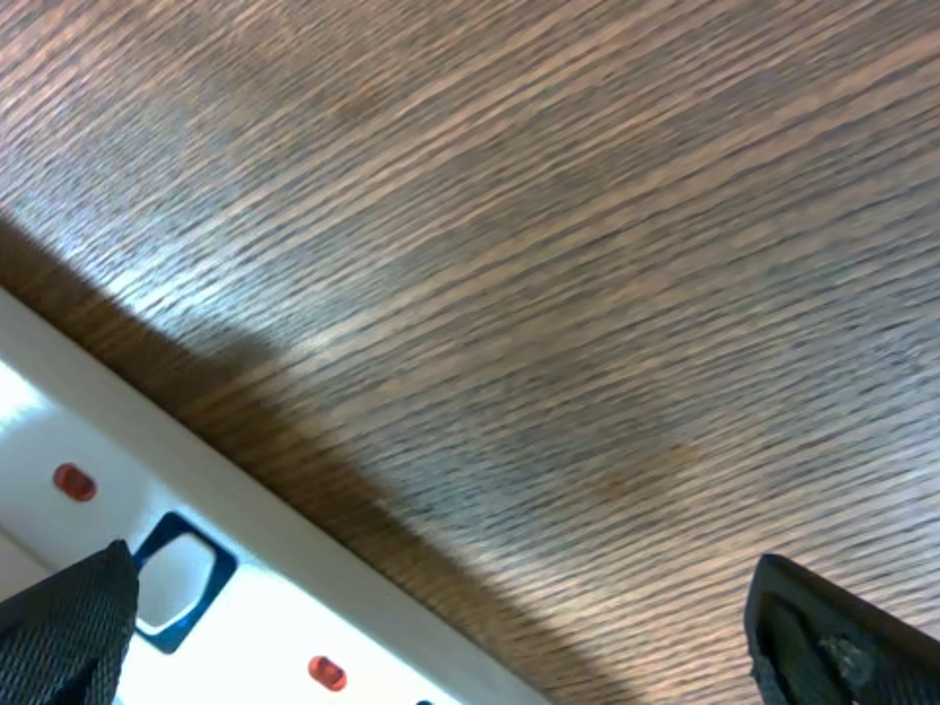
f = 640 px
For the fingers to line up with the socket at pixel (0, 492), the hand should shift 7 cm left.
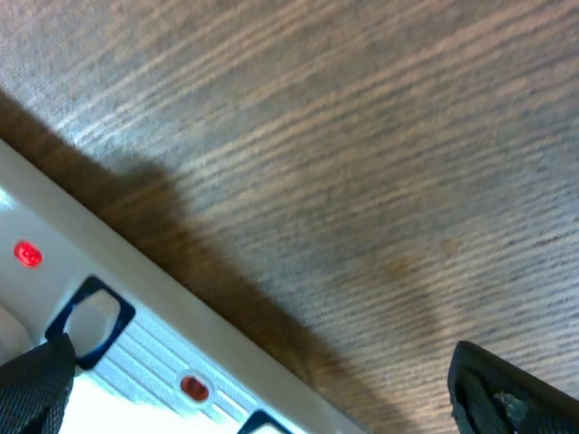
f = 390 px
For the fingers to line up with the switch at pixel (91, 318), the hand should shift 4 cm left.
